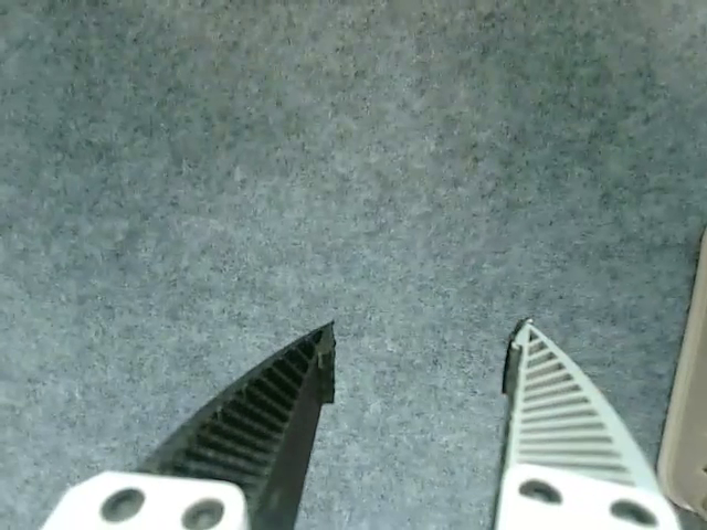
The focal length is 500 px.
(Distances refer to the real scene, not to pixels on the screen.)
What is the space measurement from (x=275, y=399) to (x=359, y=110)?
0.621ft

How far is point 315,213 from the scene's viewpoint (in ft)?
0.85

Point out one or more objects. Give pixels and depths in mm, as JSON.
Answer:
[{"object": "beige basket wall", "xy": [690, 387], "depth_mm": 231}]

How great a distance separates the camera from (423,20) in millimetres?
258

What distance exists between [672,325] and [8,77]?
0.37m

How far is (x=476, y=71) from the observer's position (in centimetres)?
25.4

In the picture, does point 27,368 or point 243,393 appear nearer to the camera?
point 243,393

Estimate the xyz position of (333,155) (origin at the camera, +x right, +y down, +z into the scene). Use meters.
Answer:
(-0.010, -0.056, 0.260)

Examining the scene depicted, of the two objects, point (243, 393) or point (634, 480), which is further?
point (243, 393)

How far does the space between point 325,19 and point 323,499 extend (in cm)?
25.0

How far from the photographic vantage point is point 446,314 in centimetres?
25.4

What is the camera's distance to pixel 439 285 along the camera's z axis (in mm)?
254

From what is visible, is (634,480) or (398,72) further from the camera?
(398,72)

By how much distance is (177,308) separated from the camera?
267 mm

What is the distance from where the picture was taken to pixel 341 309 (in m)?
0.26

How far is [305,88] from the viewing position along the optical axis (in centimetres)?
26.3

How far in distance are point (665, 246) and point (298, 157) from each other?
188mm

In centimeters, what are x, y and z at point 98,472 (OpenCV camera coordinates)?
(-13.6, 11.2, 26.9)
